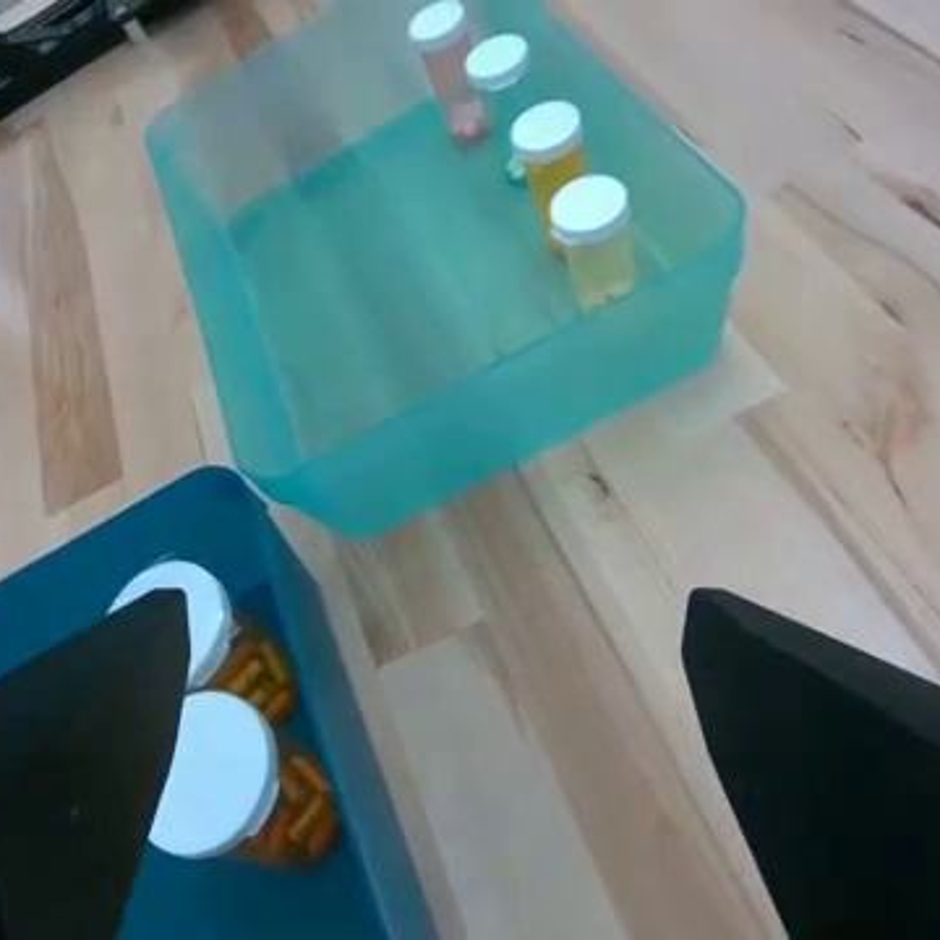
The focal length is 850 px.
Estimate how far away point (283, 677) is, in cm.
30.8
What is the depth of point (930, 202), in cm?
31.5
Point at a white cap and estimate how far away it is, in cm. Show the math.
Position in the image: (218, 800)
Endpoints: (202, 857), (242, 700)
Span in the image = sqrt((242 - 202)**2 + (857 - 700)**2) = 162 px
True span ~ 4.3 cm
Depth = focal length * true span / span in the image = 850 * 4.3 / 162 = 22.6 cm
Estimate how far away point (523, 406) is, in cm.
29.7
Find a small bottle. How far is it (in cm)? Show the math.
Position in the image: (588, 207)
Endpoints: (562, 244), (629, 237)
Span in the image = sqrt((629 - 562)**2 + (244 - 237)**2) = 67 px
True span ~ 2.3 cm
Depth = focal length * true span / span in the image = 850 * 2.3 / 67 = 29.2 cm
